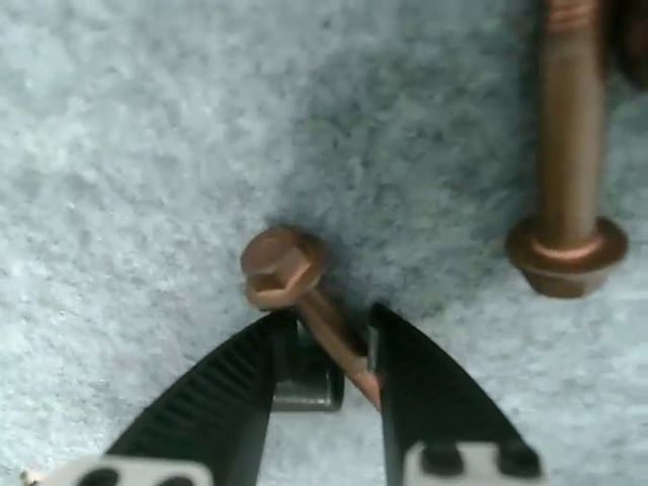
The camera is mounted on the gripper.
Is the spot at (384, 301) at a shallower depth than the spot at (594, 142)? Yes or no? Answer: no
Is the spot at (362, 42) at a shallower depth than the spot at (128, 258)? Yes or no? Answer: yes
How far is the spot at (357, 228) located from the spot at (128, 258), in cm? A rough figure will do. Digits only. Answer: 6
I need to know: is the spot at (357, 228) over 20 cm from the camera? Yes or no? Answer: no
